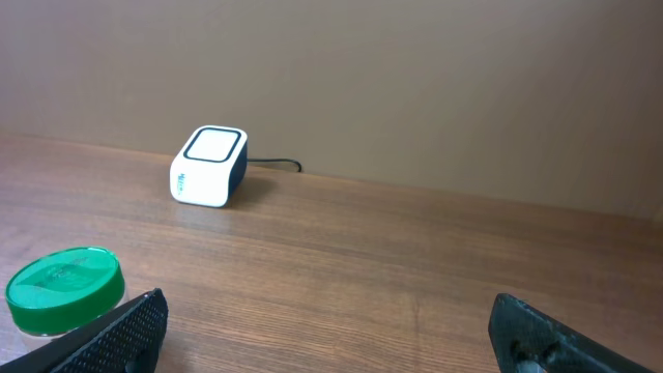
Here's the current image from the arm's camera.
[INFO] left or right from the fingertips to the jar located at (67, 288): left
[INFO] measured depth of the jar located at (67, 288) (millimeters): 224
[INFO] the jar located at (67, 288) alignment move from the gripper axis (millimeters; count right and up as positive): (-176, -85)
